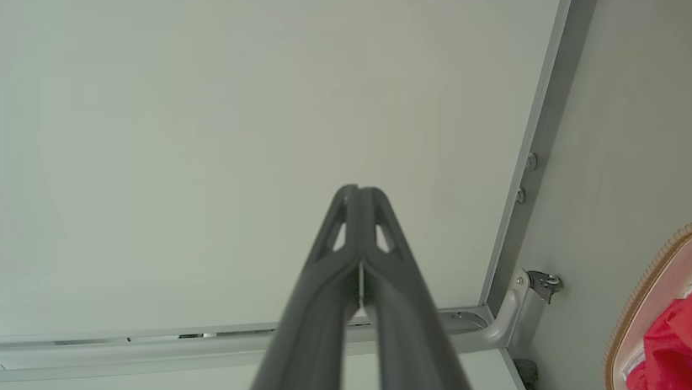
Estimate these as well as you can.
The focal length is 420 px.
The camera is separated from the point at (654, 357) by 429mm.
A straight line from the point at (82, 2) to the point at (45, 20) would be 64mm long.
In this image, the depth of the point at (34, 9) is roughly 569mm.
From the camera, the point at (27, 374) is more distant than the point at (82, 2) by 263mm.
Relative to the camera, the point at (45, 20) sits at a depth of 580mm.
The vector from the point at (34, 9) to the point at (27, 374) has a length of 708mm.
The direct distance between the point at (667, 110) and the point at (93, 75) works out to 845mm.
